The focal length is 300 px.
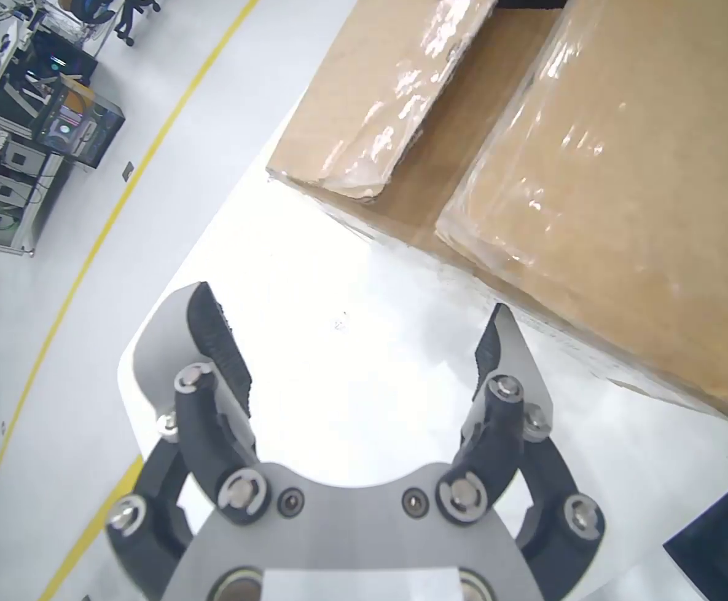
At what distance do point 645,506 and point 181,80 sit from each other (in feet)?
8.42

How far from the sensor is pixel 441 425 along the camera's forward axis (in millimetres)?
272

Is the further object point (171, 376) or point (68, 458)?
point (68, 458)

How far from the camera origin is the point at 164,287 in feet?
4.77

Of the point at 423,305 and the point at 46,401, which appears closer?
the point at 423,305

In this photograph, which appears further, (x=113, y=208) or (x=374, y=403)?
(x=113, y=208)

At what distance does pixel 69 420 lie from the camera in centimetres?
167.2

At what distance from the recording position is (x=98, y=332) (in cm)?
167.0

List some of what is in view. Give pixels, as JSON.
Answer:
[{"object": "box", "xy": [619, 152]}]

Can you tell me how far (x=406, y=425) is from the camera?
28.5 cm

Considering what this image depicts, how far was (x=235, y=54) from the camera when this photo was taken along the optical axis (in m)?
1.52

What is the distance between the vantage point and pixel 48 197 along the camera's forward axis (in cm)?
241.2

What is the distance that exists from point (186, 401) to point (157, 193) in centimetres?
204.3

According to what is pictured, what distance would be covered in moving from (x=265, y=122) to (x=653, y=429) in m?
1.60

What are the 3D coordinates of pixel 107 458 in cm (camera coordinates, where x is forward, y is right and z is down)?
(143.9, -135.4, 83.5)

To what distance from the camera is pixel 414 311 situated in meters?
0.29

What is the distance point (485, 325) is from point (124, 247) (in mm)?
2139

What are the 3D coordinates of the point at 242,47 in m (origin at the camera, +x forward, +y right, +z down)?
(1.507, -0.671, -1.397)
